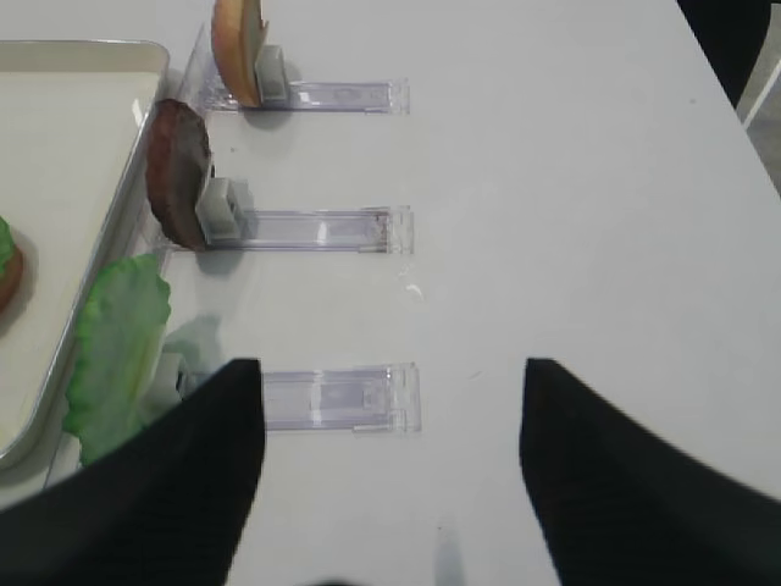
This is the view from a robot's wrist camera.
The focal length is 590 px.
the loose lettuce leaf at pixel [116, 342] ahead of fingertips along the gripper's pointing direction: 13.6 cm
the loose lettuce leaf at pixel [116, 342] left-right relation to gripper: left
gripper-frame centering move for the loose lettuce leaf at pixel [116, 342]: 12.4 cm left; 6.0 cm down
